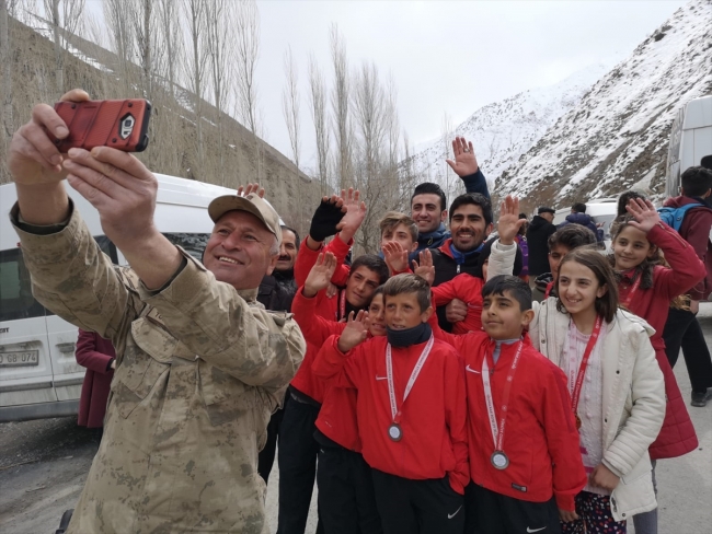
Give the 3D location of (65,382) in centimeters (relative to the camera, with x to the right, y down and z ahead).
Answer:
(-277, 110, 424)

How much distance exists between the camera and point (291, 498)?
253 centimetres

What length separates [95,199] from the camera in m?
0.83

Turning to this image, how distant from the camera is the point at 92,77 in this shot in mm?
11109

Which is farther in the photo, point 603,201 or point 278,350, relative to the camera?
point 603,201

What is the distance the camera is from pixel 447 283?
2775 millimetres

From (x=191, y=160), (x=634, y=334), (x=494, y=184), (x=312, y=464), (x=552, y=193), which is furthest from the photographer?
(x=494, y=184)

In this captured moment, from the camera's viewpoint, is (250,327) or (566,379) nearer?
(250,327)

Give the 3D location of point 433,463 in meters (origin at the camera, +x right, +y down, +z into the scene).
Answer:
(0.34, 0.87, 1.96)

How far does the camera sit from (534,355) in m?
1.99

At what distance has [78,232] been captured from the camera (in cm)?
112

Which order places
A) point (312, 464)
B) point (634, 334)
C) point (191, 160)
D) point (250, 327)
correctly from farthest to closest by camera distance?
point (191, 160) → point (312, 464) → point (634, 334) → point (250, 327)

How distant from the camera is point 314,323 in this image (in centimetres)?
239

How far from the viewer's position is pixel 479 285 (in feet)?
8.98

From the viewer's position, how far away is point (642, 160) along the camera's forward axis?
34.0 meters

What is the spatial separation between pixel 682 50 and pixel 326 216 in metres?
61.5

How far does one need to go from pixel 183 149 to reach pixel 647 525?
1311 cm

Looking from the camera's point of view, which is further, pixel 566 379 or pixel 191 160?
pixel 191 160

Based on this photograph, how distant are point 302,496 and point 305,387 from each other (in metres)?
0.62

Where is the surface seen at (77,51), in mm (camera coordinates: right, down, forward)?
(-6715, -5185, 10711)

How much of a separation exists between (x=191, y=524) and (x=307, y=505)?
1538 mm

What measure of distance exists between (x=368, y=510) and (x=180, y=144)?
12.1 m

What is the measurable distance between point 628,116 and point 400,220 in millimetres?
53538
